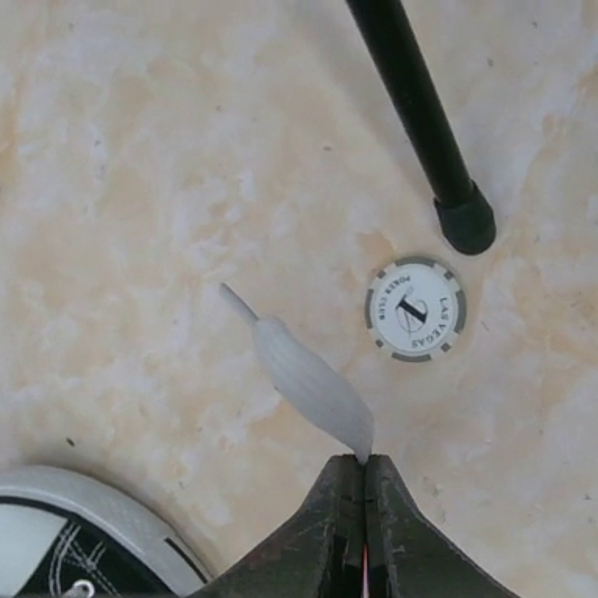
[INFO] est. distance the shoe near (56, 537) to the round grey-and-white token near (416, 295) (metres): 0.19
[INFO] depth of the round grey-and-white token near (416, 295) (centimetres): 26
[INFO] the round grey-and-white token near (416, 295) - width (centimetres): 4
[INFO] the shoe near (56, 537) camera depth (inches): 11
